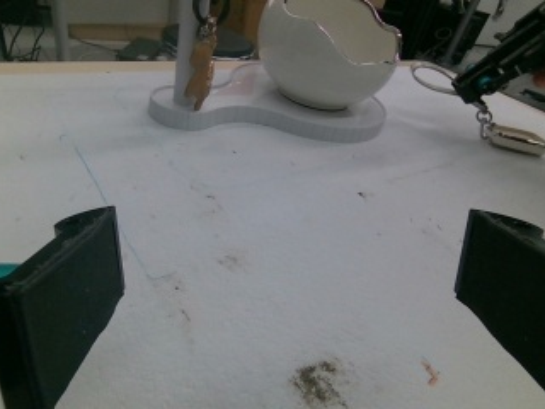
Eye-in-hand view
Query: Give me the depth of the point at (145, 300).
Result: 6.4 in.
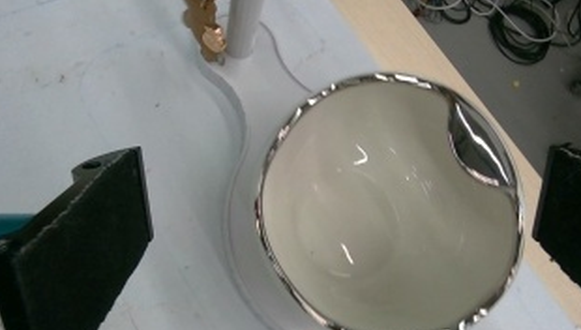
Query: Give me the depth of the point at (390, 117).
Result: 8.7 in.
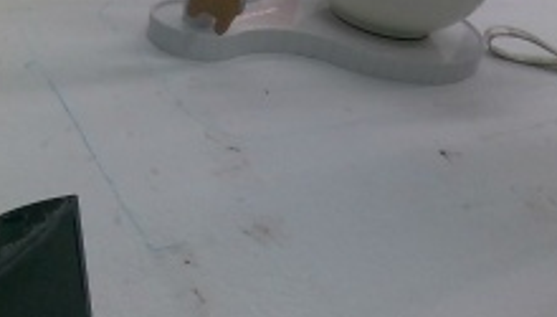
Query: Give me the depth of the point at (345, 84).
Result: 13.2 in.
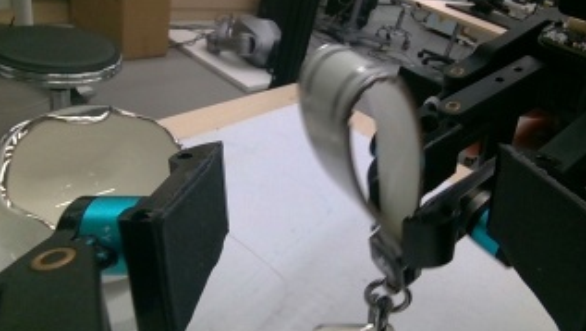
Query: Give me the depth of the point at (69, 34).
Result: 45.8 in.
